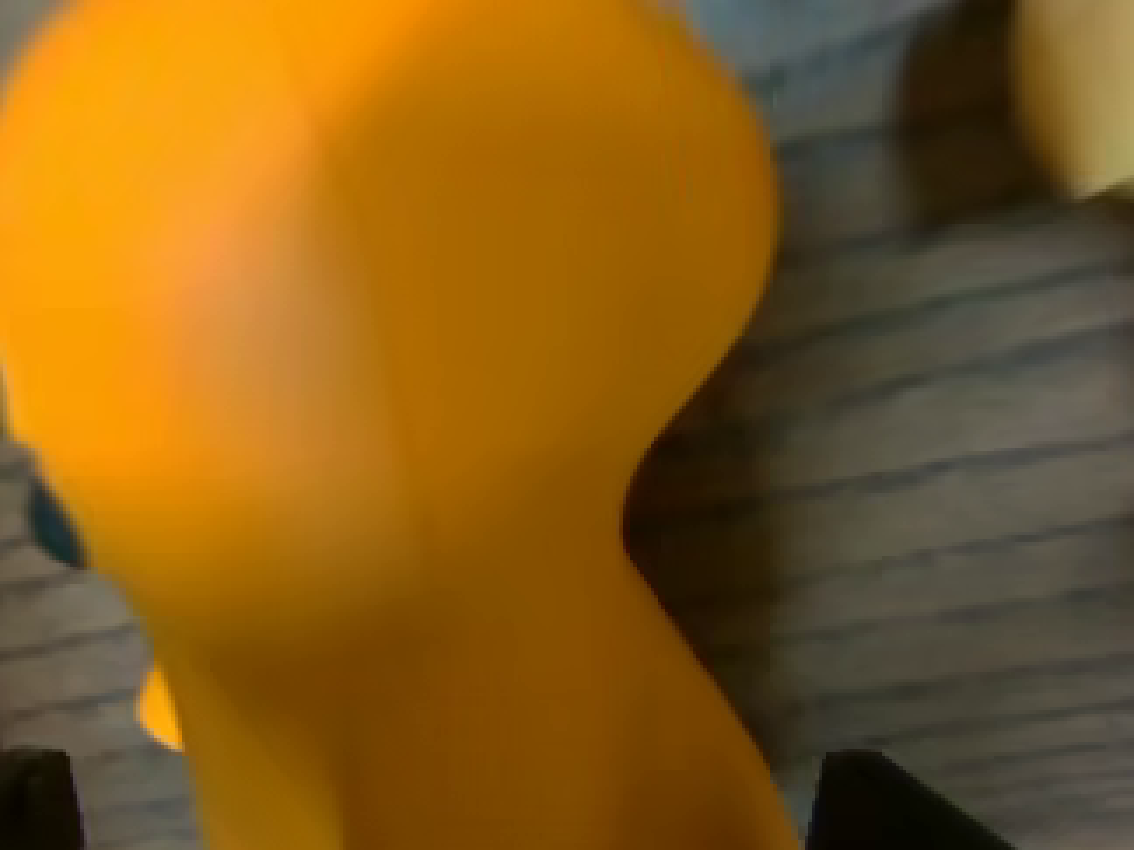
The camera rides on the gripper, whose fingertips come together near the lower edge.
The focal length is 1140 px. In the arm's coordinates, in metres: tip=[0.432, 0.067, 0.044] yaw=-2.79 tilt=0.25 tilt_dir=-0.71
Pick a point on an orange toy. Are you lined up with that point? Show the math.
Orange toy: pixel (369, 218)
Going straight down, the gripper lands at: (421, 817)
Error right in the image ≈ -0.003 m
Error up in the image ≈ 0.050 m
Image right, in the arm's axes = (cos(yaw), sin(yaw)) = (cos(-2.79), sin(-2.79)) = (-0.939, -0.344)
Image up, in the arm's axes = (-sin(yaw), cos(yaw)) = (0.344, -0.939)
Move = error right × image right + error up × image up = -0.003 × (-0.939, -0.344) + 0.050 × (0.344, -0.939) = (0.020, -0.046) m
New position = tip + move = (0.432, 0.067) + (0.020, -0.046) = (0.452, 0.021) m
Length of the move = √(0.020² + (-0.046)²) = 0.050 m
Lined up (within 0.02 m)? 0.050 ≥ 0.02, so no
